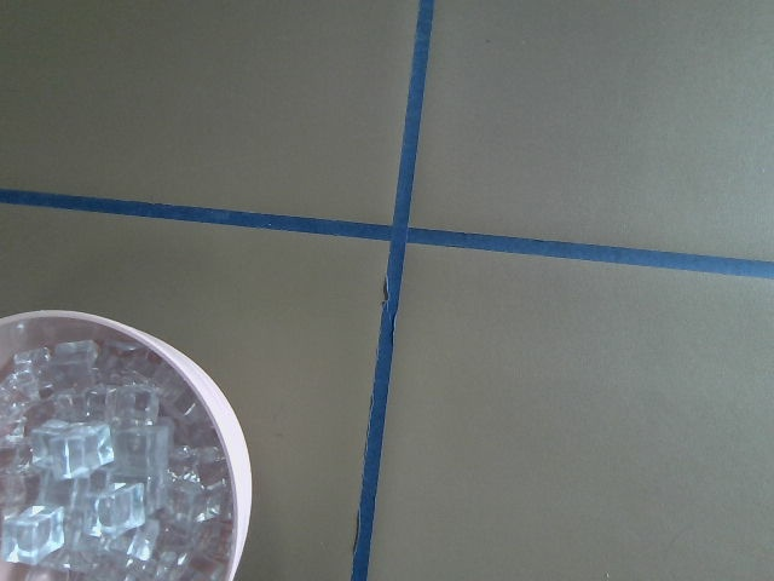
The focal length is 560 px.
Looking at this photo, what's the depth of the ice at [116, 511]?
About 12.4 inches.
